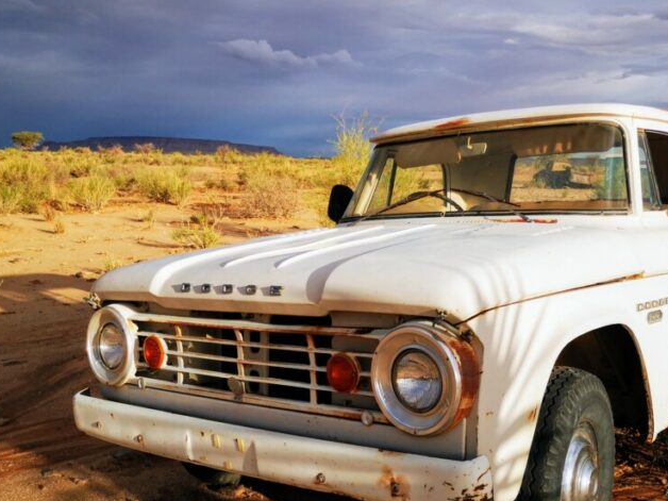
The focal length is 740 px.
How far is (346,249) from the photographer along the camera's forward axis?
9.69ft

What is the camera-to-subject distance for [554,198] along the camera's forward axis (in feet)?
12.2

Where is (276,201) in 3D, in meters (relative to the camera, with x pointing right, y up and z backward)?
(-1.19, 1.03, -15.64)

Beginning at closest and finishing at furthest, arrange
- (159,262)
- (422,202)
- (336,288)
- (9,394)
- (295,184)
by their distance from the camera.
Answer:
(336,288) → (159,262) → (422,202) → (9,394) → (295,184)

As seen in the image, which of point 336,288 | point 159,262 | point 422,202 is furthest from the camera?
point 422,202

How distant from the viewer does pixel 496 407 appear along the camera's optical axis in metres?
2.21

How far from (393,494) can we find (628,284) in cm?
123

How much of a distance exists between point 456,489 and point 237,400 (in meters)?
0.96

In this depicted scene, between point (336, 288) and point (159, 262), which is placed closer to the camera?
point (336, 288)

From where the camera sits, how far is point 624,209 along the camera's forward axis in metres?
3.33

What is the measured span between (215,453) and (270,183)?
14146mm

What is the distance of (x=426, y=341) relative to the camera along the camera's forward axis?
86.3 inches

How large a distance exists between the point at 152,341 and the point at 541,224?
1739mm

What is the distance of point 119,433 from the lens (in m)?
3.03

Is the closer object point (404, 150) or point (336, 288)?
point (336, 288)

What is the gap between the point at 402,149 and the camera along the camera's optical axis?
4286mm

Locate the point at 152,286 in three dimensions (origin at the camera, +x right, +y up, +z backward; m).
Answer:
(-0.71, -0.14, -3.00)

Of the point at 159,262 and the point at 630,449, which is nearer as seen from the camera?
the point at 159,262

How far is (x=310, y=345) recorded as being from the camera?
2535 millimetres

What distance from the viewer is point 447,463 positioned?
2.15 metres

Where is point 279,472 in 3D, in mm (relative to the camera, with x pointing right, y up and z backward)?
(-178, -741, -2512)

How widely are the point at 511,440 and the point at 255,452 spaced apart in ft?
2.88

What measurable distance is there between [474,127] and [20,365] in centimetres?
433
